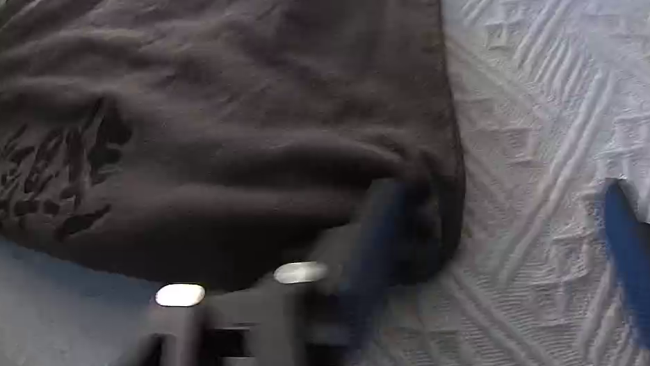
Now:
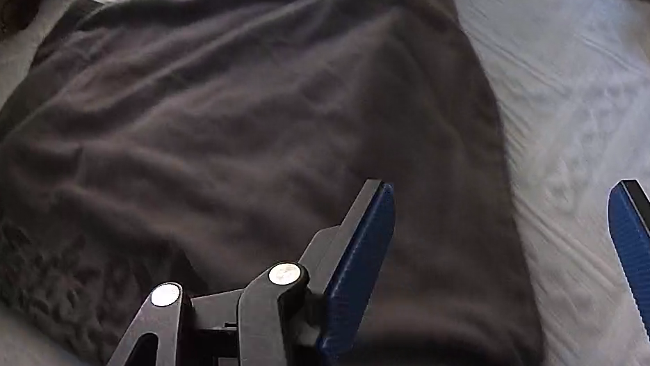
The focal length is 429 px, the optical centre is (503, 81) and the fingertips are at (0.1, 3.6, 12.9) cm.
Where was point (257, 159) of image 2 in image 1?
[199, 17]
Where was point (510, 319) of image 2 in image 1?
[430, 146]
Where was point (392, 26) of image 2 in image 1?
out of view
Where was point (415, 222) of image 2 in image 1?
[342, 57]
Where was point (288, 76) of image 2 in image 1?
out of view
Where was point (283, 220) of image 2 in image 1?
[212, 60]
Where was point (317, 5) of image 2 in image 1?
out of view
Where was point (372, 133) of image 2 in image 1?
out of view
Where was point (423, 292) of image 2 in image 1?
[339, 118]
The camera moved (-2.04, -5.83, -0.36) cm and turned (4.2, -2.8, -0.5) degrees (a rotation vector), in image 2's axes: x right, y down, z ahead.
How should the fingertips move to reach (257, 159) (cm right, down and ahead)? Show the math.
In image 1: (199, 17)
Lens distortion: too large to triangulate
Estimated depth ≈ 19.3 cm
Right of the camera ≈ -12.7 cm
Down from the camera ≈ 4.1 cm
From the fingertips = (right, down, depth) - fingertips = (-12.7, 4.1, 19.3) - (0.1, 3.6, 12.9) = (-12.8, 0.5, 6.4) cm
Would closing now pinch that exact spot? no
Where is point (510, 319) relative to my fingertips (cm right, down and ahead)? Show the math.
In image 1: (430, 146)
Lens distortion: too large to triangulate
Estimated depth ≈ 14.5 cm
Right of the camera ≈ 0.3 cm
Down from the camera ≈ 9.0 cm
From the fingertips = (right, down, depth) - fingertips = (0.3, 9.0, 14.5) - (0.1, 3.6, 12.9) = (0.2, 5.4, 1.6) cm
Would closing now pinch that exact spot? no
